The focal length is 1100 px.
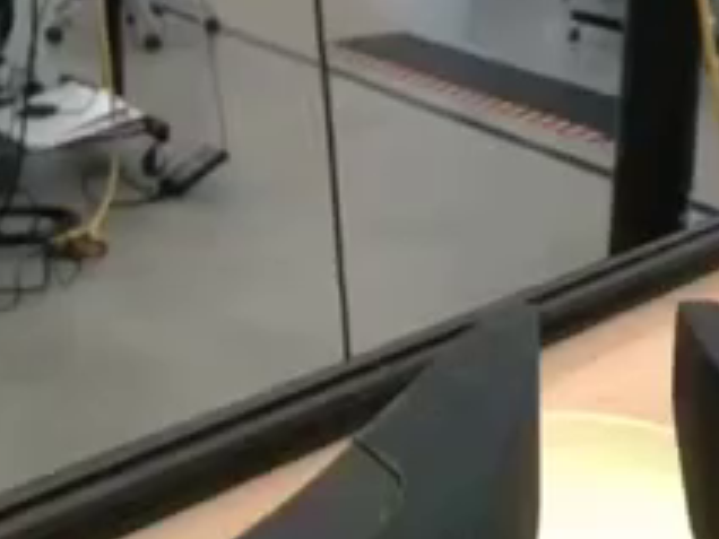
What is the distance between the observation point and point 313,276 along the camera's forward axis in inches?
100.76

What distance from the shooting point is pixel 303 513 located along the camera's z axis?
67 millimetres

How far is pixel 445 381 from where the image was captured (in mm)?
86

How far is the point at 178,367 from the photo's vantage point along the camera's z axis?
2196 mm

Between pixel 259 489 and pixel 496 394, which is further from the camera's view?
pixel 259 489

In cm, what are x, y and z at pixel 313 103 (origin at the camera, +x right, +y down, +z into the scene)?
(-14.4, -56.7, 374.3)

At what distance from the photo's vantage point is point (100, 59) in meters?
3.272

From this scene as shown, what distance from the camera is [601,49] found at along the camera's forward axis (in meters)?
4.374

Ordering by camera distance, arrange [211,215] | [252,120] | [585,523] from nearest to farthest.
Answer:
1. [585,523]
2. [211,215]
3. [252,120]

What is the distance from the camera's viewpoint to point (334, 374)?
458 millimetres

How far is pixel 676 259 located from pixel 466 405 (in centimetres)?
51.1

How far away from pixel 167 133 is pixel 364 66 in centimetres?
126.7

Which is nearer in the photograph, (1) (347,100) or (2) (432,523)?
(2) (432,523)

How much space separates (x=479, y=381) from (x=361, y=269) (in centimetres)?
252.8

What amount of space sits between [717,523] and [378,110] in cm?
367.5

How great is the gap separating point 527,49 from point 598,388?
402.4 cm

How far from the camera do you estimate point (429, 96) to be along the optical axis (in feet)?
12.669

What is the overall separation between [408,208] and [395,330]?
26.66 inches

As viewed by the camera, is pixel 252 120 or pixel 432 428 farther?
pixel 252 120

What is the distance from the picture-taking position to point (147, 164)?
3.033 metres

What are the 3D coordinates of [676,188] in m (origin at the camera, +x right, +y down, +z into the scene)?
(0.541, -0.138, 1.818)

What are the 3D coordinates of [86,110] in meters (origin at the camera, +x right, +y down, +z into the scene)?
(-0.715, -0.430, 3.011)

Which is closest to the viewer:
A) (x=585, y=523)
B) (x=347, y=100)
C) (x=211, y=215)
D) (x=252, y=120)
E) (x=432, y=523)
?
(x=432, y=523)
